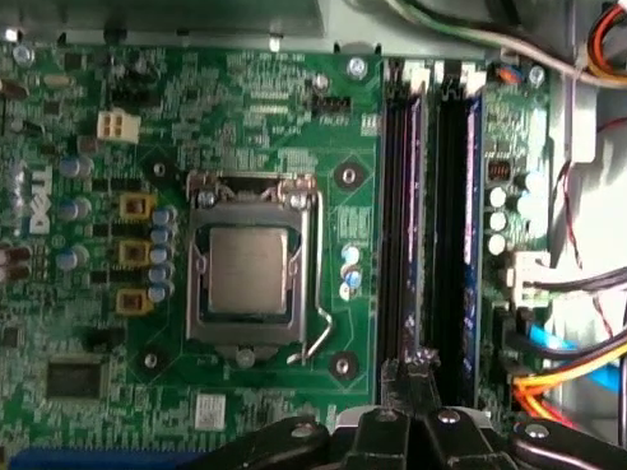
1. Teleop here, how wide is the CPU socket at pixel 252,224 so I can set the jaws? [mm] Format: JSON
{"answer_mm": 46}
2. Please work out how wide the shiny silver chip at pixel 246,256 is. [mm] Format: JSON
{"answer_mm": 30}
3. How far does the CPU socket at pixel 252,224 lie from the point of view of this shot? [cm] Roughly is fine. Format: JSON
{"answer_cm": 20}
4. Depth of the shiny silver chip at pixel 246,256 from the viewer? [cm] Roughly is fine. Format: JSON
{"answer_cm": 19}
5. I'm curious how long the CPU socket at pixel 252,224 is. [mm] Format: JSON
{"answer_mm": 69}
